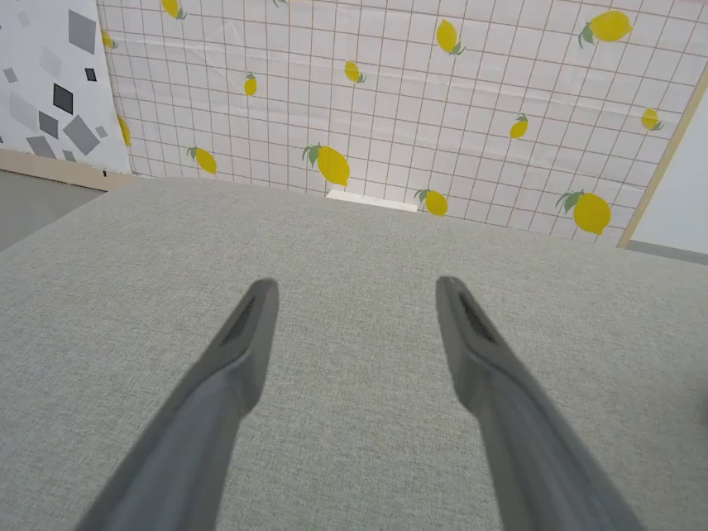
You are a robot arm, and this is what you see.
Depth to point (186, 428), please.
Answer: around 66 millimetres
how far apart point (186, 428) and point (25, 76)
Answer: around 1343 millimetres
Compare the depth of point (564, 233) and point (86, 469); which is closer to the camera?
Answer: point (86, 469)
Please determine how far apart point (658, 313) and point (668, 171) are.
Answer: around 871 millimetres
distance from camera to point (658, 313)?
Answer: around 324 millimetres
